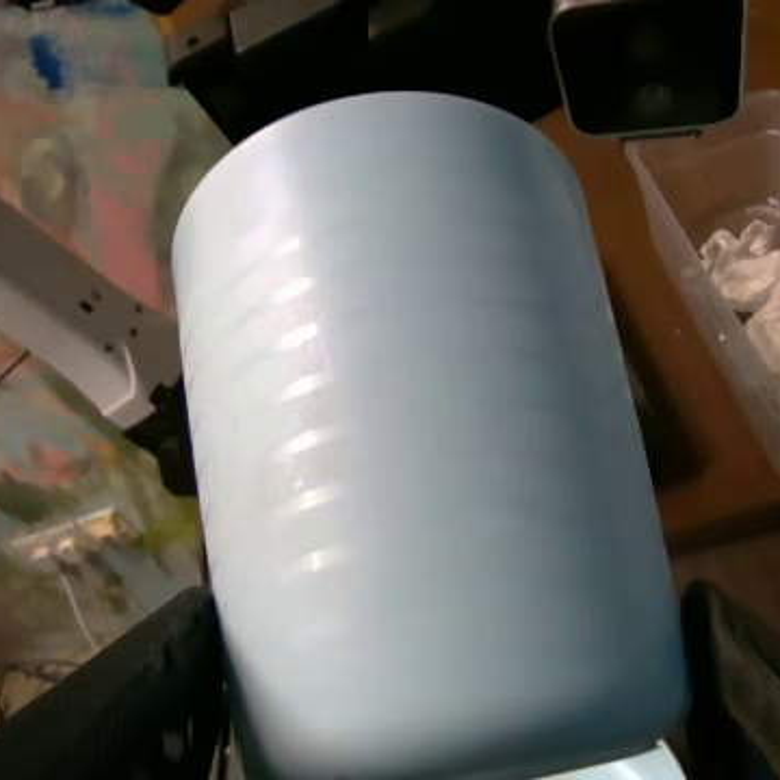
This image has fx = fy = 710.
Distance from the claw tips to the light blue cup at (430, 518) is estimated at 2.8 centimetres.
